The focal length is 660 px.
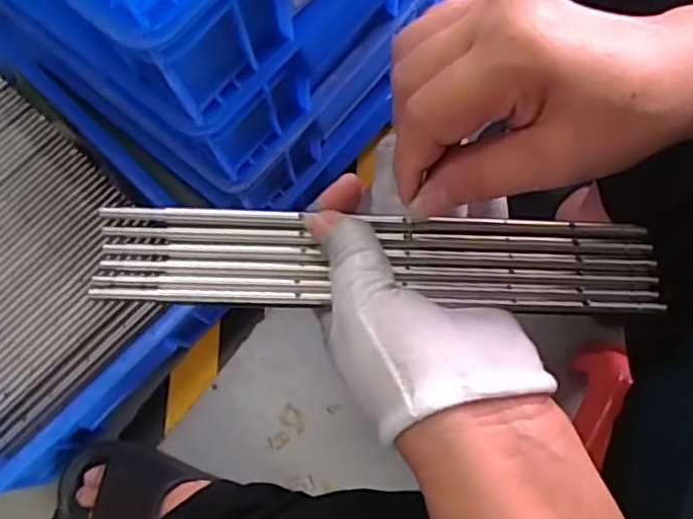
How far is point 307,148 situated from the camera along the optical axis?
632 mm

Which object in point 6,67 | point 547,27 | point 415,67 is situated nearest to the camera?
point 547,27

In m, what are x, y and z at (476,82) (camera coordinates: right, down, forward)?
(0.046, -0.062, 0.231)

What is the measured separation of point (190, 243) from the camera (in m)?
0.298

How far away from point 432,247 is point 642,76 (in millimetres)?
115

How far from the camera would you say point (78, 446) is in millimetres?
651

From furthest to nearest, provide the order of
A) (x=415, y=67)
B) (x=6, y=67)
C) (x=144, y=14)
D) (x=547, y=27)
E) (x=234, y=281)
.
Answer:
(x=6, y=67) > (x=144, y=14) > (x=234, y=281) > (x=415, y=67) > (x=547, y=27)

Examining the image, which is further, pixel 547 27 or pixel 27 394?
pixel 27 394

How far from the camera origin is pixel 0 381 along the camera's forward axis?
0.658 meters

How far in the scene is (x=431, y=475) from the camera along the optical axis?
238mm

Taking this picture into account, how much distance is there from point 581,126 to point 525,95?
0.024 metres

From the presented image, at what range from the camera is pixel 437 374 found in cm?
23.5

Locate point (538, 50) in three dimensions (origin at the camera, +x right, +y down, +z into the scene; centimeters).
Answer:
(6.5, -7.1, 22.2)

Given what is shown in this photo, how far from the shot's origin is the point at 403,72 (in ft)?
0.850

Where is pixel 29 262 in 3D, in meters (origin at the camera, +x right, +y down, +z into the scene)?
(-0.326, 0.003, 0.686)

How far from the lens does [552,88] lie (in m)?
0.225

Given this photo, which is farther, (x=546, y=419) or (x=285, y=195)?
(x=285, y=195)

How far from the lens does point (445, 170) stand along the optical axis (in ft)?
0.853

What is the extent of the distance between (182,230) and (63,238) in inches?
17.72

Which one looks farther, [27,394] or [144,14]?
[27,394]

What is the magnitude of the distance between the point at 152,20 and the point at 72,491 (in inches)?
19.26

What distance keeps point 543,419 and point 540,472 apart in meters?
0.020
